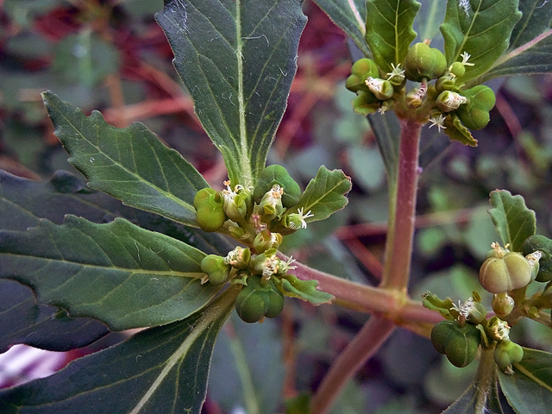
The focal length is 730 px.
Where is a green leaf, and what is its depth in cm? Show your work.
Location: (128, 161)
Opposite edges: (43, 96), (195, 211)
Size in the image = √((195 − 43)² + (211 − 96)²) = 191 px
Physical size ≈ 1.8 cm
Depth = focal length × physical size / size in the image = 730 × 1.8 / 191 = 6.9 cm
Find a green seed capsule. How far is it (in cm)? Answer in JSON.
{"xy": [504, 272], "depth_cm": 6.3}
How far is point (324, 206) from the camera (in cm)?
6.7
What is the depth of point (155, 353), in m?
0.067
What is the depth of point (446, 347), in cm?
6.3
